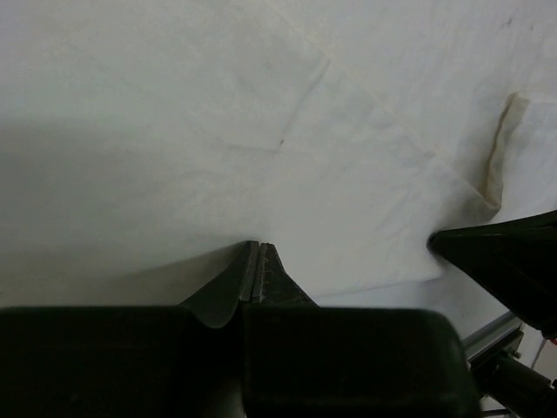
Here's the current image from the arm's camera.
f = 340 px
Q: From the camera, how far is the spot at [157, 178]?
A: Approximately 11.4 cm
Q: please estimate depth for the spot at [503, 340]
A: Approximately 47.6 cm
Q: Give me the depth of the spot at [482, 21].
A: Approximately 19.6 cm
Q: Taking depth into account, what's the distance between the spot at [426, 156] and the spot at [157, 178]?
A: Approximately 16.3 cm
